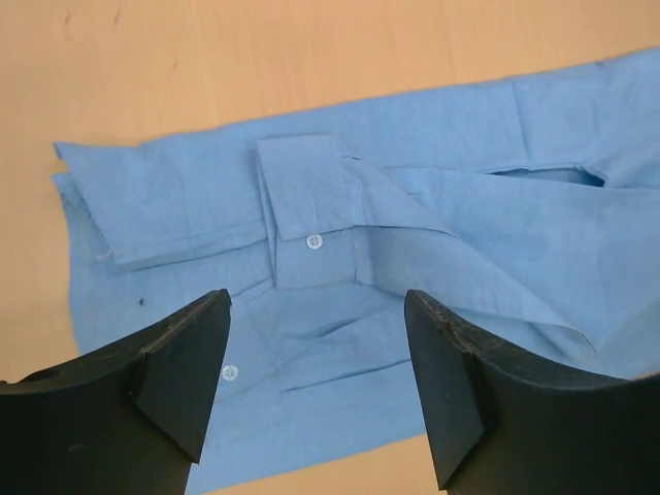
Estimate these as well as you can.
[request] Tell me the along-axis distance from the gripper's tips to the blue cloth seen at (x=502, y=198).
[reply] 148 millimetres
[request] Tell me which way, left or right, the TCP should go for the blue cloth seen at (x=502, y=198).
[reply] Right
